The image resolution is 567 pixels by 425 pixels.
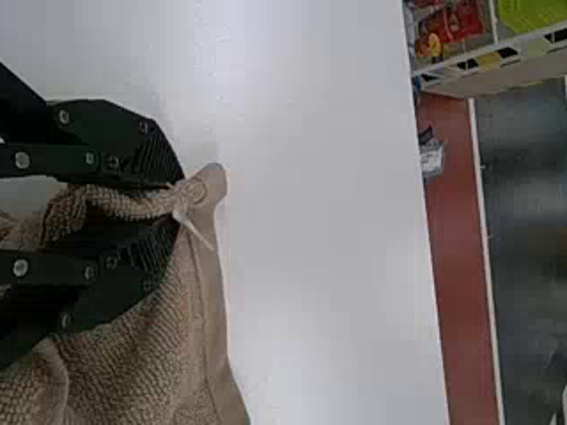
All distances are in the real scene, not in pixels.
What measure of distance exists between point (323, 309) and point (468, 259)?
2.464 m

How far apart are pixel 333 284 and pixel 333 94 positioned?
0.153 m

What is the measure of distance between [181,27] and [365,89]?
175mm

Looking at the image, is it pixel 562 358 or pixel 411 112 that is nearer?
pixel 411 112

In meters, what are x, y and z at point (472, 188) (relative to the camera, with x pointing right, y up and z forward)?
(1.298, 0.164, 2.551)

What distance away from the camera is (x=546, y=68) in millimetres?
1863

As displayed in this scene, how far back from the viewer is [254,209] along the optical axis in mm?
256

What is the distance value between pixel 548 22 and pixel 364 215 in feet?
3.399

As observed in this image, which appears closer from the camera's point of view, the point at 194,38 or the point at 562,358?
the point at 194,38

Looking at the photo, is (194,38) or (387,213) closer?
(194,38)

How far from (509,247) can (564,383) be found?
2371 millimetres

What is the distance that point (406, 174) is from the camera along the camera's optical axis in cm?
37.7

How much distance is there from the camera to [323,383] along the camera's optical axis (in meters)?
0.292

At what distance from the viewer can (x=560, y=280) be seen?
14.257 feet

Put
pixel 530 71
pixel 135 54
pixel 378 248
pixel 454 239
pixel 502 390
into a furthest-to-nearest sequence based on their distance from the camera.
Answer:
pixel 502 390 > pixel 454 239 > pixel 530 71 > pixel 378 248 > pixel 135 54

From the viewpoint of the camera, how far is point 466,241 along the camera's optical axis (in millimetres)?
2442

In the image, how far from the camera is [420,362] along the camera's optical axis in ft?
1.249

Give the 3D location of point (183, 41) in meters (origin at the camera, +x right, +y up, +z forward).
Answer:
(-0.058, 0.100, 0.227)

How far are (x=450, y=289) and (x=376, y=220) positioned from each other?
2.155 m

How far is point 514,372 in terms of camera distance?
9.881ft

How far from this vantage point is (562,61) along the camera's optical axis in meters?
1.750

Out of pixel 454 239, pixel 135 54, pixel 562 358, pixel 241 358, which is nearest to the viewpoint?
pixel 135 54

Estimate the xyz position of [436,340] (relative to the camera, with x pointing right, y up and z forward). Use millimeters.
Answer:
(165, -139, 403)
